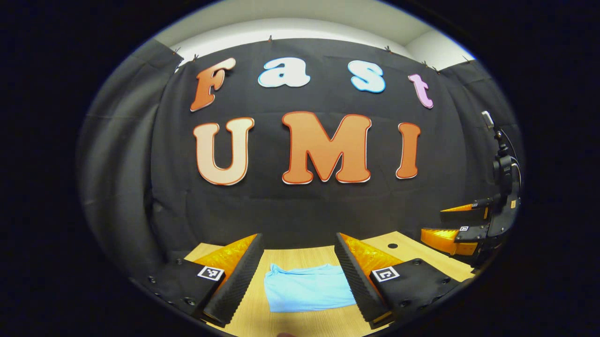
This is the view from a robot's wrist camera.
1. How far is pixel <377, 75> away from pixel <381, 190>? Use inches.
A straight line from pixel <377, 75> to pixel <381, 190> would be 24.4 in long.
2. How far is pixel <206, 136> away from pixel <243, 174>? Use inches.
A straight line from pixel <206, 136> to pixel <243, 174> would be 10.6 in long.
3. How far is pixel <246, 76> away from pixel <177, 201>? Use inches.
A straight line from pixel <246, 76> to pixel <177, 201> would be 30.5 in long.
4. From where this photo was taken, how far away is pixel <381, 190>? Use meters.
Seen from the camera, pixel <381, 190> lies at a depth of 0.573 m.
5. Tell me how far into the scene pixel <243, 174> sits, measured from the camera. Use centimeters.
In this image, the depth of pixel <243, 174> is roughly 57.0 cm.
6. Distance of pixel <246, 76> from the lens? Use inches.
Looking through the camera, pixel <246, 76> is about 20.5 in away.
